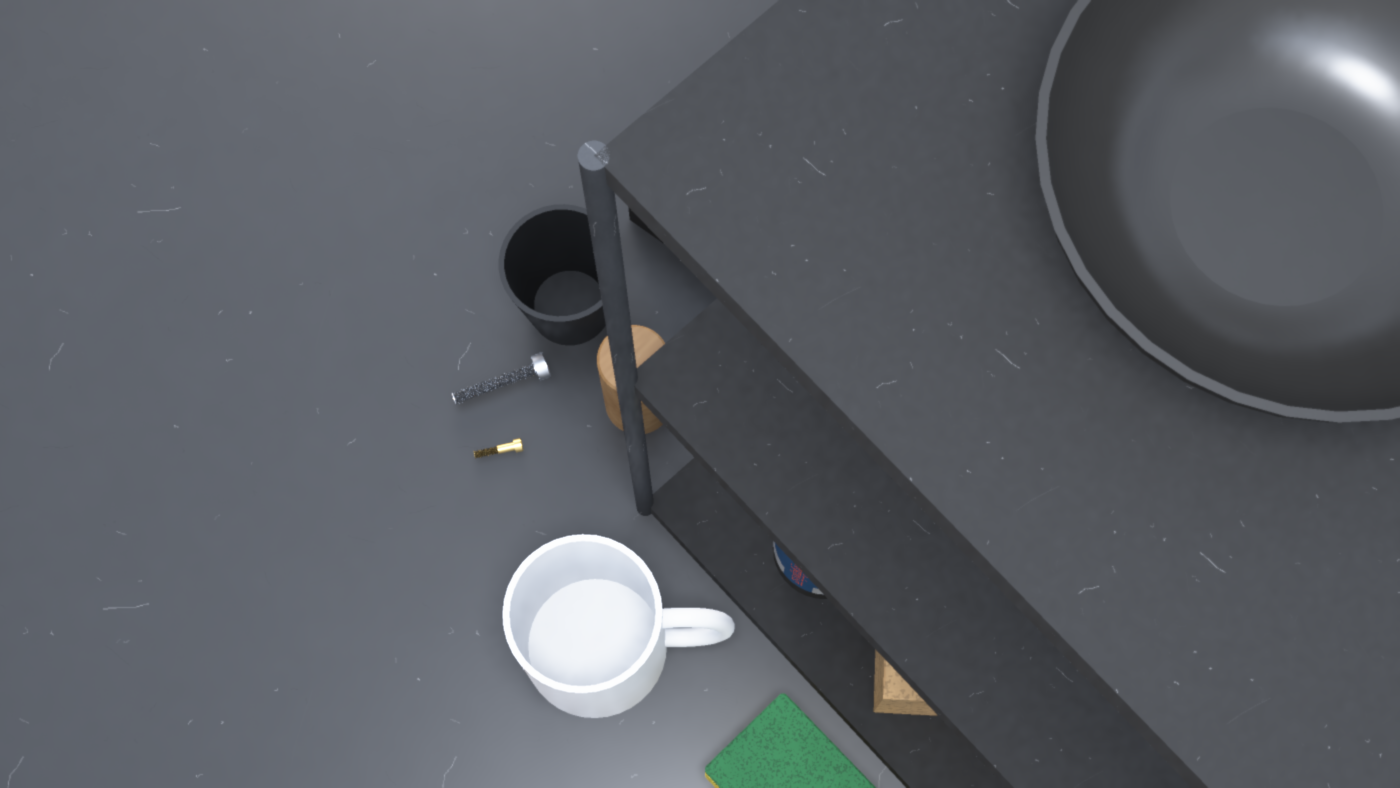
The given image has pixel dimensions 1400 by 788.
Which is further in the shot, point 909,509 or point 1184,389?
point 909,509

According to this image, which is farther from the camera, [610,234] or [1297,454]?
[610,234]

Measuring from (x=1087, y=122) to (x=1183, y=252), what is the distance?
1.95 inches

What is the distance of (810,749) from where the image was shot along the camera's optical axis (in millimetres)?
1004

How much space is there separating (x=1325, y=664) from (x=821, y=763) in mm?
481

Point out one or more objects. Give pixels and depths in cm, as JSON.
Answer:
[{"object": "bolt", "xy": [501, 449], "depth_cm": 107.9}, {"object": "mug", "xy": [597, 625], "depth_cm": 105.4}]

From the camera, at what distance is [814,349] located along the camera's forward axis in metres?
0.577

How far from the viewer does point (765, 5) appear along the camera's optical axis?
3.811ft

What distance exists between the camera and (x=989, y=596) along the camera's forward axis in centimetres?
80.1

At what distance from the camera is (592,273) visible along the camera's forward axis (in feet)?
3.623

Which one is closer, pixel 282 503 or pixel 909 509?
pixel 909 509

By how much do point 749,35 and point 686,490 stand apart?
488mm

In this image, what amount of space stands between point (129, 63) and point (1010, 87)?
71.5 cm

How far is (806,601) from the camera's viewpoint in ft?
3.432

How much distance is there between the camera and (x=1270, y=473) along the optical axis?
22.28 inches

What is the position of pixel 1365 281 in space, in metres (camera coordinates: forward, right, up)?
(0.578, 0.201, 0.034)

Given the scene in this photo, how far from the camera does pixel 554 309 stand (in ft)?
3.623

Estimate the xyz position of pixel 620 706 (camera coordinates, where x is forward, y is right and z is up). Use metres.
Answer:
(1.020, -0.042, -0.167)
